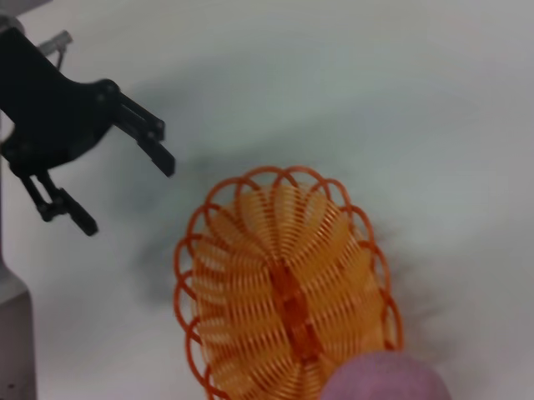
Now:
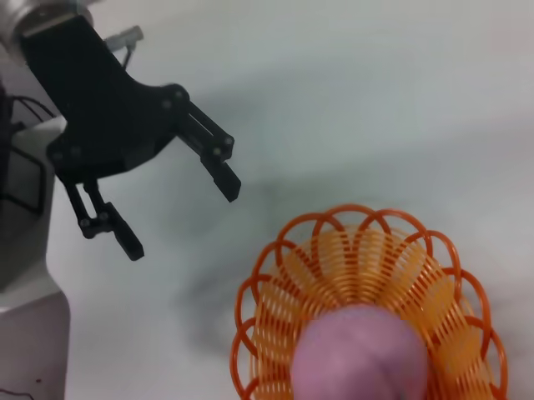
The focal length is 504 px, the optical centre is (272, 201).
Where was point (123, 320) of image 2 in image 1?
[80, 295]
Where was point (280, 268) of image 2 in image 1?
[210, 228]
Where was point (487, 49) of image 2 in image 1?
[376, 25]
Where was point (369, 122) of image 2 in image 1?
[281, 98]
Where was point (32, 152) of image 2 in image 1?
out of view
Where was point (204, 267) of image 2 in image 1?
[147, 240]
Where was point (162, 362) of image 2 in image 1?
[118, 324]
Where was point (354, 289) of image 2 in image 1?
[275, 238]
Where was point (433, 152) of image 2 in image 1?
[335, 118]
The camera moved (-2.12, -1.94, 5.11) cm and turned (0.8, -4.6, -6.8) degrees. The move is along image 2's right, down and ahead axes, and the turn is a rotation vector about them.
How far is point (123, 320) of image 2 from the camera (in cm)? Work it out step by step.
Same point in image 1: (80, 295)
Lens distortion: small
Corrected for the turn = (80, 295) rotated by (-0.8, 4.6, 6.8) degrees = (115, 279)
Disparity in y = 279 − 320 = -41 px
Pixels from centre = 279 − 201 = 78 px
Depth = (focal length × move down − pixels from centre × move ahead) ÷ disparity = (504 × (-1.94) − 78 × 5.11) ÷ (-41) = (-977.76 − 398.58) ÷ (-41) = -1376.34 ÷ (-41) = 33.6 cm
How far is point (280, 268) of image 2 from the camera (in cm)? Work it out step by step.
Same point in image 1: (210, 228)
Lens distortion: small
Corrected for the turn = (210, 228) rotated by (-0.8, 4.6, 6.8) degrees = (247, 230)
Disparity in y = 230 − 268 = -38 px
Pixels from centre = 230 − 201 = 29 px
Depth = (focal length × move down − pixels from centre × move ahead) ÷ disparity = (504 × (-1.94) − 29 × 5.11) ÷ (-38) = (-977.76 − 148.19) ÷ (-38) = -1125.95 ÷ (-38) = 29.6 cm
